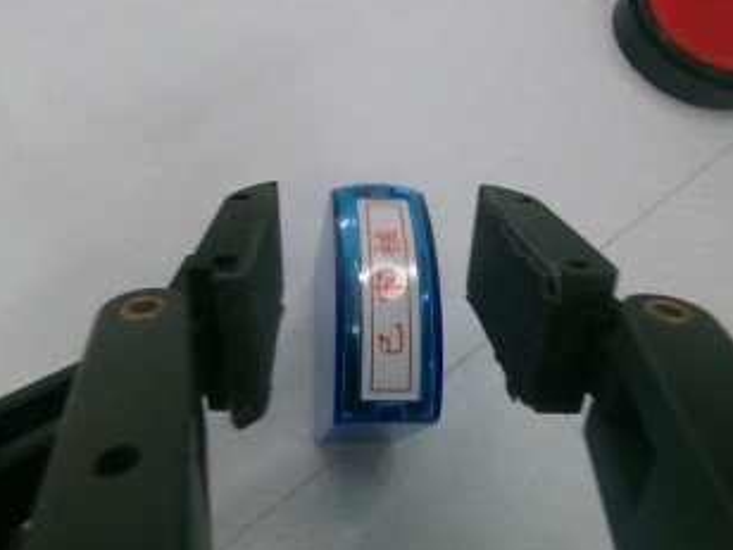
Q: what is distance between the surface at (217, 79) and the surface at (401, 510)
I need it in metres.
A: around 0.146m
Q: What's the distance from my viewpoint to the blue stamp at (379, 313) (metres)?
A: around 0.092m
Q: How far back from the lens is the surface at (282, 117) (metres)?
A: around 0.171m
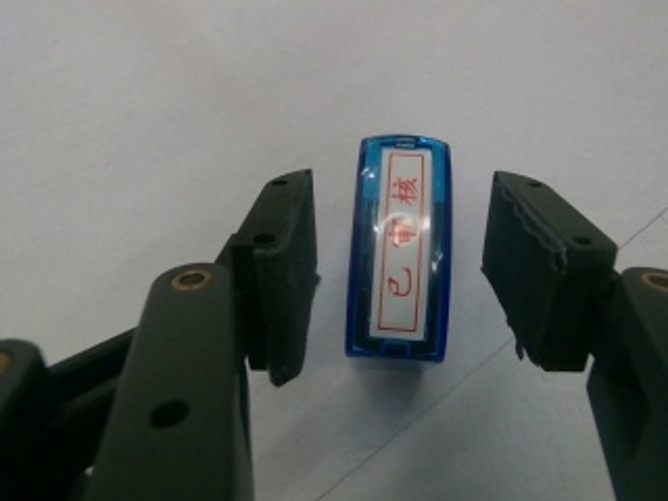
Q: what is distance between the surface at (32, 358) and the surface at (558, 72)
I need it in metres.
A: around 0.171m
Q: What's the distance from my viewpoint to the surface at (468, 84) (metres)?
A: around 0.157m
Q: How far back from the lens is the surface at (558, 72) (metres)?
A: around 0.155m
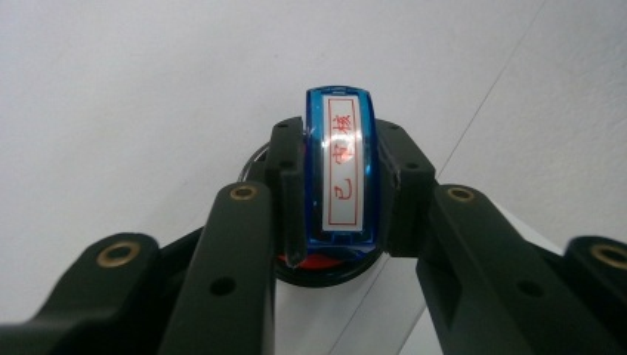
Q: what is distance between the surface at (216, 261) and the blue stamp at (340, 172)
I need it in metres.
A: around 0.051m
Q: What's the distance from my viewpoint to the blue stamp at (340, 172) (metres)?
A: around 0.099m
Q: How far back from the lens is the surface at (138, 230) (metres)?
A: around 0.140m
